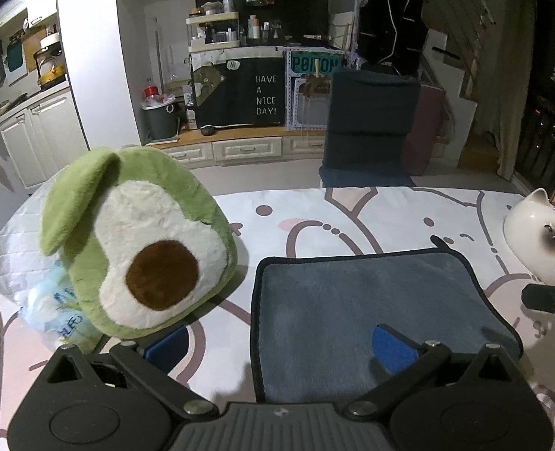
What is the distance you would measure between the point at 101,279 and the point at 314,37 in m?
2.15

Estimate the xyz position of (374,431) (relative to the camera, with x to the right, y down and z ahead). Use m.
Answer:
(0.021, 0.043, 0.045)

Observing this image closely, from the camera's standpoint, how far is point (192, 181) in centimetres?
27.3

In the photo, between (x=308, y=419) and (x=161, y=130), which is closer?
(x=308, y=419)

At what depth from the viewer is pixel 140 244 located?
0.740 feet

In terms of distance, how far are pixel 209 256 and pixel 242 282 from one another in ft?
0.24

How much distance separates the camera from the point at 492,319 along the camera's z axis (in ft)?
0.81

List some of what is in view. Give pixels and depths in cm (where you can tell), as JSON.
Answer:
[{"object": "white quilted cushion", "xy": [16, 257]}, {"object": "dark chair", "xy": [370, 127], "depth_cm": 102.9}, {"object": "grey-blue towel", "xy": [370, 310], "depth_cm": 27.8}, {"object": "green avocado plush", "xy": [139, 239], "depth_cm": 22.5}]

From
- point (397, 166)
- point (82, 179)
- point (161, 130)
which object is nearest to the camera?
point (82, 179)

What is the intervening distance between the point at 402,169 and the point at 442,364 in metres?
1.25

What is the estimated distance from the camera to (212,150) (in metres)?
1.92

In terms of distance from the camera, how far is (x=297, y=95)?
1736mm

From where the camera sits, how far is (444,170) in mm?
2152

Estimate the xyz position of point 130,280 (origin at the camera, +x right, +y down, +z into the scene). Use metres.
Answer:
(-0.131, 0.046, 0.220)

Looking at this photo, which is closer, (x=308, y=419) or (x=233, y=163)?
(x=308, y=419)

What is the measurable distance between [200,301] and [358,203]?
0.947 feet

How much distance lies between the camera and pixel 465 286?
0.30m

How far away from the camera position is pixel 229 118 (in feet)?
6.15
